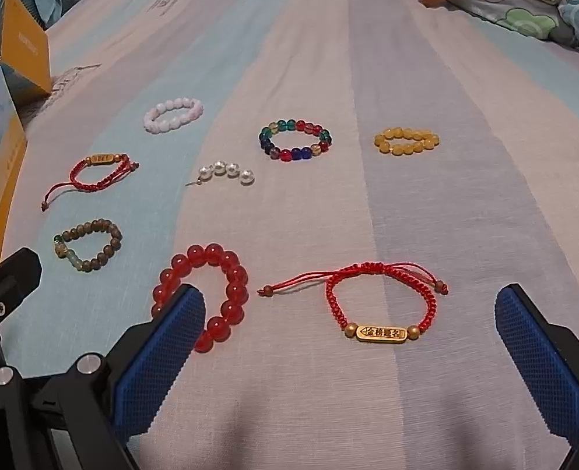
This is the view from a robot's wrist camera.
front-most of point (459, 388), point (425, 300): Point (459, 388).
depth gap point (523, 220) vs point (467, 423): 84mm.
distance camera to point (561, 334): 71mm.
